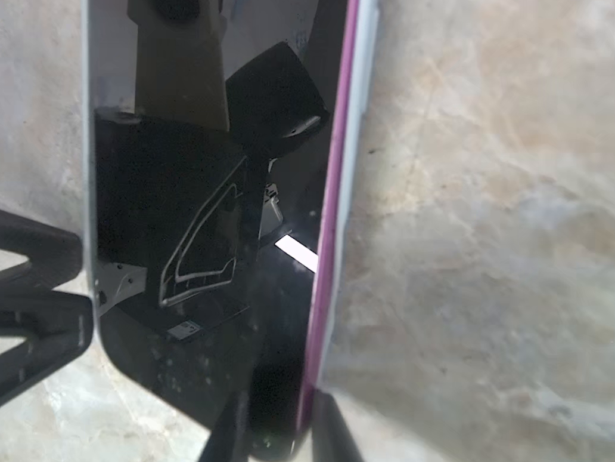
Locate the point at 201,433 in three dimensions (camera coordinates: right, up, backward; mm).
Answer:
(-35, -61, -136)

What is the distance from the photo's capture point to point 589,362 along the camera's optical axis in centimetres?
8.9

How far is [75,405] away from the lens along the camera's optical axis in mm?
157

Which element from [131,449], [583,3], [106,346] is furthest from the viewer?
[131,449]

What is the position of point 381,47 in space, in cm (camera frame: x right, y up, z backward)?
(1.5, 3.7, -8.4)

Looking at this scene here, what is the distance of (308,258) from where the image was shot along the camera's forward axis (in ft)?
0.321

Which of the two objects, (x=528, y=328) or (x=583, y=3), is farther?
(x=528, y=328)

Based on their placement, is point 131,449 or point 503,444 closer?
point 503,444

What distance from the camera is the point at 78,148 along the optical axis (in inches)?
4.74

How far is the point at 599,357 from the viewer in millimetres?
88

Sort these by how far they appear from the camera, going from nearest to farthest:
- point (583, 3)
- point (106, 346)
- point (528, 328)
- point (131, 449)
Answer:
point (583, 3), point (528, 328), point (106, 346), point (131, 449)

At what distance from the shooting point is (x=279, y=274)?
0.101 metres

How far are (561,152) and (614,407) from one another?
0.051 metres

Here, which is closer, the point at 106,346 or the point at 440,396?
the point at 440,396

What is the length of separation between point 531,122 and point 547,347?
0.045 meters

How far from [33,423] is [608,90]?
0.220m

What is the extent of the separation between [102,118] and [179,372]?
0.228ft

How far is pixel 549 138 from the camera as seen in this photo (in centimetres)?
7.9

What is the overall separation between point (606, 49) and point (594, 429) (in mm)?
72

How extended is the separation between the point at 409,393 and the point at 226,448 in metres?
0.049

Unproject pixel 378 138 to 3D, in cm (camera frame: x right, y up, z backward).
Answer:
(1.5, 2.0, -9.0)

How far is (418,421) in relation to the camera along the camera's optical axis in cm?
10.7

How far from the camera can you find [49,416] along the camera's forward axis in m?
0.166
